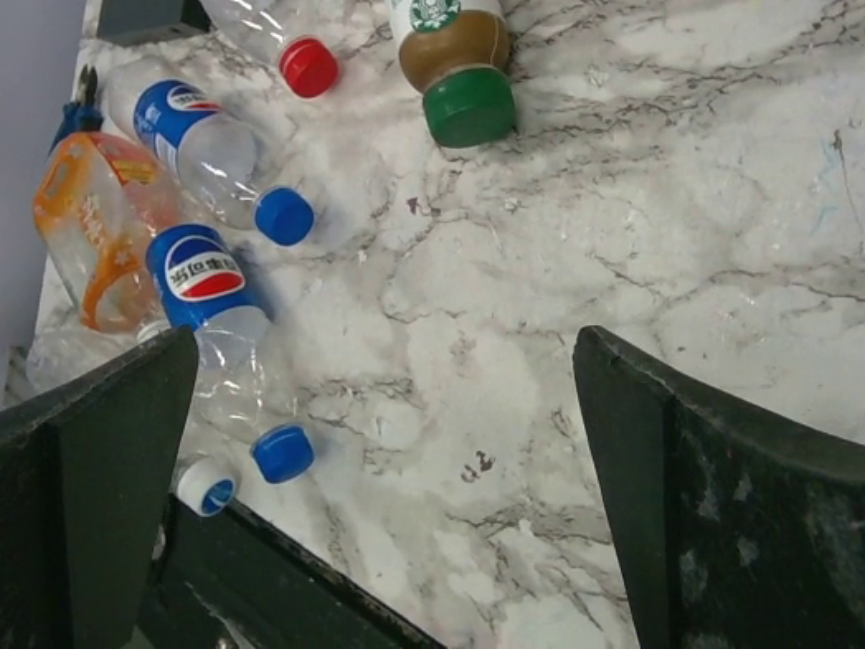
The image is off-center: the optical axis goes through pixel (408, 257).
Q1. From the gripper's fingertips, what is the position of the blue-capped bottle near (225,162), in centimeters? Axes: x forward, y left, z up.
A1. [24.1, 10.4, 7.7]

